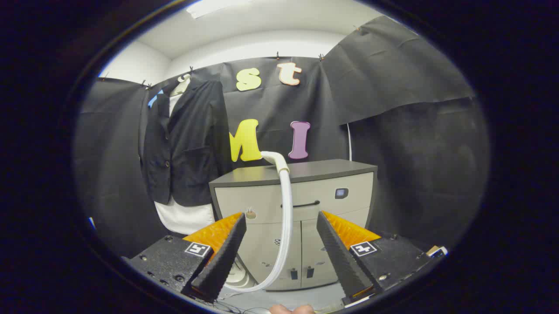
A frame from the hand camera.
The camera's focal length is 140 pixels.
Query: Tell me if point (x=214, y=138) is farther away than point (x=291, y=155). Format: JSON
Result: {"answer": false}
Query: From the camera, how far is point (x=187, y=220) (inches)? Format: JSON
Result: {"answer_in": 16.7}
Query: Depth reading at the white shirt located at (x=188, y=217) (inches)? Format: JSON
Result: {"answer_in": 16.8}
Query: Estimate the distance that separates point (x=291, y=155) and the white shirt located at (x=188, y=217). I need it in inches. Format: JSON
Result: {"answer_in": 30.5}
Query: What's the z-distance of point (x=245, y=175) from the camera (inches)? Format: JSON
Result: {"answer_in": 18.4}
Query: i need the depth for point (x=303, y=172)
I need it in inches. Format: JSON
Result: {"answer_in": 17.4}
